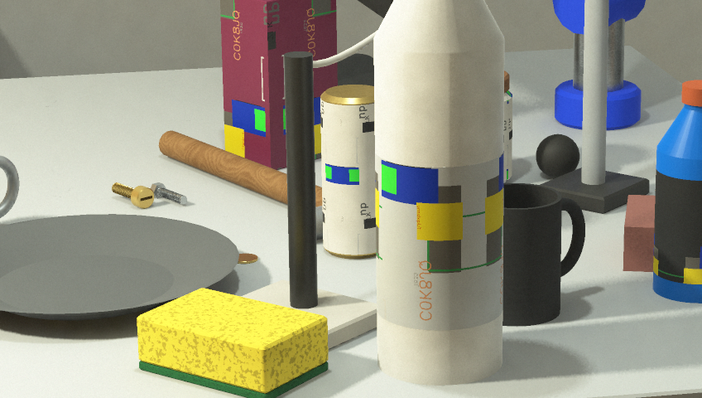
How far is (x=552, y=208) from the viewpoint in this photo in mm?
1540

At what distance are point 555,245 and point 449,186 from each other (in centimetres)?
17.5

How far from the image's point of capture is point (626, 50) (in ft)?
7.910

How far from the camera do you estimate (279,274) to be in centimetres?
167.7

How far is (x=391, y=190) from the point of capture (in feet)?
4.665

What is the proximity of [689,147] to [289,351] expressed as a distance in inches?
13.90

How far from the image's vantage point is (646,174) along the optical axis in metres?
1.930

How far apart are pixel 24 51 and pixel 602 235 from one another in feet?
9.448

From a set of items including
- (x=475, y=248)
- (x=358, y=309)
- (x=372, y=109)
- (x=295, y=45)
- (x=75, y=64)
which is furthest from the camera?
(x=75, y=64)

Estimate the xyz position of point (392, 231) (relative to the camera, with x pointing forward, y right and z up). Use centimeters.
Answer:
(142.9, 2.8, -2.2)

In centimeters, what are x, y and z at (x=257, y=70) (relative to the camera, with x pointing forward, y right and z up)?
(194.0, -8.6, 11.7)

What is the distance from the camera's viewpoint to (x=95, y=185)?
1.923 metres

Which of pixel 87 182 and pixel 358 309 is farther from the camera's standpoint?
pixel 87 182

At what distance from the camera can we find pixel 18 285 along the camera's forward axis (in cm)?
164.7

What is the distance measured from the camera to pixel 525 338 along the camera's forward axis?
153.0 cm

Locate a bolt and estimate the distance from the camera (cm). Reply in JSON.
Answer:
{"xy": [167, 193], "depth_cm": 186.5}

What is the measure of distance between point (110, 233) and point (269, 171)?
0.188 meters

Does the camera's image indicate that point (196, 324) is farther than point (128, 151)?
No

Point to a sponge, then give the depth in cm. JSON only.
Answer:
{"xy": [233, 343], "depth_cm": 142.4}
